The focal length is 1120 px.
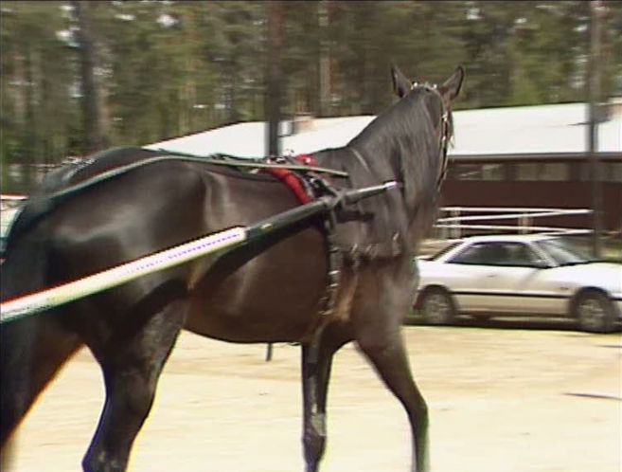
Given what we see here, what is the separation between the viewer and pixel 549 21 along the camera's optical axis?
172ft

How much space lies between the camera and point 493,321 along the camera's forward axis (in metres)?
18.2

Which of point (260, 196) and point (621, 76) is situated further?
point (621, 76)

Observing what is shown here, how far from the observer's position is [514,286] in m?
17.1

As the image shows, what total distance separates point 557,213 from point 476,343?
33.6ft

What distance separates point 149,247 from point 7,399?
824 mm

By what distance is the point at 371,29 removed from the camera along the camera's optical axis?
48.5 m

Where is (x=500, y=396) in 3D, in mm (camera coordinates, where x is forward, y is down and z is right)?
(10352, 1489, 1757)

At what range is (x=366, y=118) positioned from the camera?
4047cm

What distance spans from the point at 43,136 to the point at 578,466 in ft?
160

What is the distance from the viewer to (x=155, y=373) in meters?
4.57

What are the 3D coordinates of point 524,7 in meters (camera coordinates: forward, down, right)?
(52.69, -10.80, 10.06)

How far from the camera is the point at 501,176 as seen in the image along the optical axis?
113 ft

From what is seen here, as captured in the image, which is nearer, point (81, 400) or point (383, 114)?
point (383, 114)

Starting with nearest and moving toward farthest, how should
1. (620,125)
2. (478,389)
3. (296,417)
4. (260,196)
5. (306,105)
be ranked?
1. (260,196)
2. (296,417)
3. (478,389)
4. (620,125)
5. (306,105)

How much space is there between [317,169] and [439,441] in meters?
3.25

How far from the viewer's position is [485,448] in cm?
754

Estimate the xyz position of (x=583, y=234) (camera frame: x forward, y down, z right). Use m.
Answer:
(24.16, -0.03, 5.90)

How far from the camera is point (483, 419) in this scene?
8.90 metres

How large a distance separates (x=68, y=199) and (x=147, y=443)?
3.81m

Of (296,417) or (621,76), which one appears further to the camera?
(621,76)

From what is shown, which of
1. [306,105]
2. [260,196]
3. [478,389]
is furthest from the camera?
[306,105]

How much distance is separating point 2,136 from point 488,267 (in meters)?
41.5
